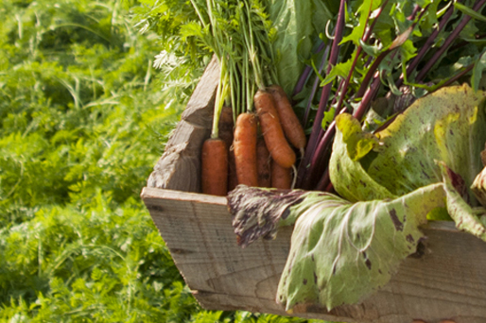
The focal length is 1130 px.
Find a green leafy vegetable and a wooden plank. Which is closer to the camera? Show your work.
Green leafy vegetable: at (339, 240), depth ≈ 75.0 cm
Wooden plank: at (187, 138), depth ≈ 93.0 cm
Comparison: 75.0 < 93.0
Answer: green leafy vegetable
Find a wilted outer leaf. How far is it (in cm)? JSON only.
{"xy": [413, 144], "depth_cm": 80.7}
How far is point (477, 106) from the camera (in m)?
0.836
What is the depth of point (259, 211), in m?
0.791
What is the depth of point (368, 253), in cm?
74.3
